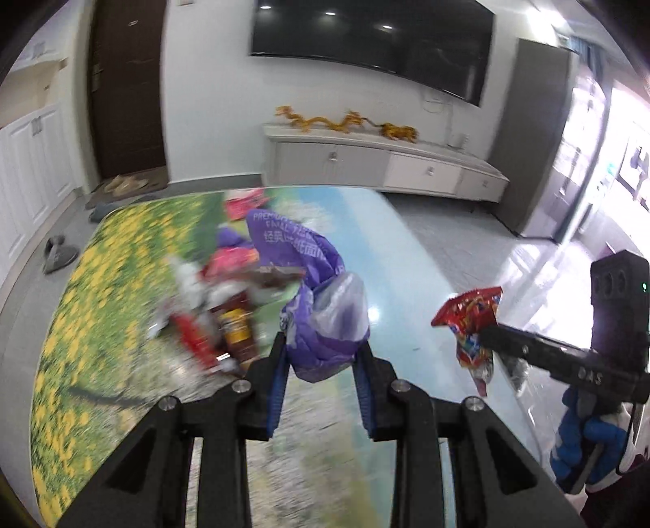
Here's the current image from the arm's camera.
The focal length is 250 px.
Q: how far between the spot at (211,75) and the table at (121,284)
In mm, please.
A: approx. 1294 mm
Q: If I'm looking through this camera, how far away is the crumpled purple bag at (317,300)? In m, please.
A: approx. 0.098 m
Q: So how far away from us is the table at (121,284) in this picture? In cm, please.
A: approx. 25.7 cm
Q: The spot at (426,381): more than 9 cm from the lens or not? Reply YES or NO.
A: YES
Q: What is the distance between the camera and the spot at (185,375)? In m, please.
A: approx. 0.197 m
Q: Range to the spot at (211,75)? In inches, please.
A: approx. 36.0 in
